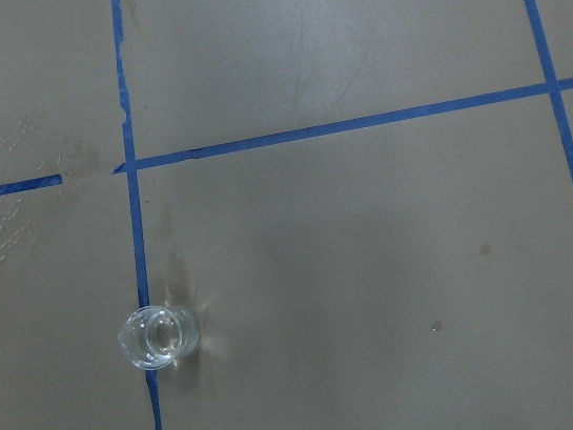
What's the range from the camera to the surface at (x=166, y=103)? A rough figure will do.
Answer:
around 48 centimetres
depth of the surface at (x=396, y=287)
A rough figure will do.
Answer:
around 43 centimetres
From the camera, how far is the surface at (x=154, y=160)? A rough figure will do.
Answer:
around 47 centimetres
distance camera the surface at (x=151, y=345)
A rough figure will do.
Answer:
around 43 centimetres
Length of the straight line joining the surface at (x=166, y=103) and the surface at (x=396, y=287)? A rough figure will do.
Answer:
around 28 centimetres
